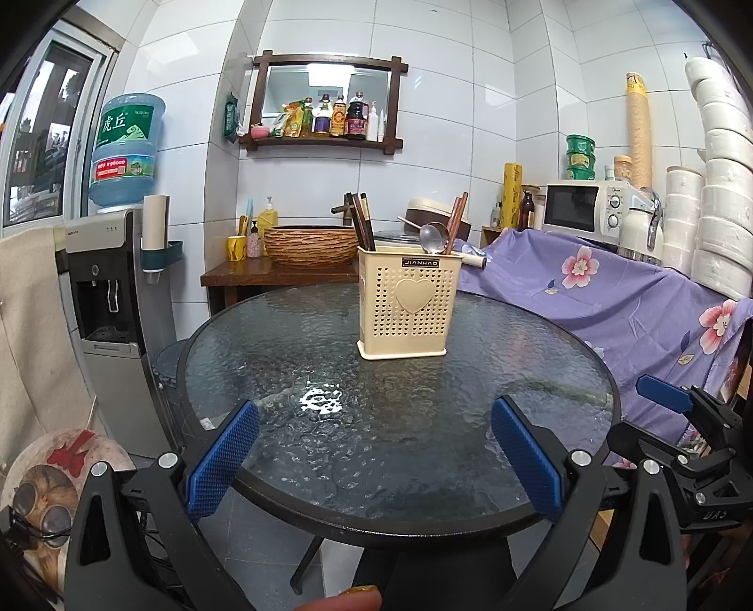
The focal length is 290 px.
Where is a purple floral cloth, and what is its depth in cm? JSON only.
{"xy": [612, 291], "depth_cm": 65.6}
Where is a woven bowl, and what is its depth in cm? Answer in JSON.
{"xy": [311, 244], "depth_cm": 94.1}
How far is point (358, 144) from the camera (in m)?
1.167
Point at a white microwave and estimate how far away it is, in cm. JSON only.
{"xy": [584, 211], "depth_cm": 86.1}
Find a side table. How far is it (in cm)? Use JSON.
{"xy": [245, 274], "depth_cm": 90.9}
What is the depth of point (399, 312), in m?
0.405
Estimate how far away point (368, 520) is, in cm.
17.5
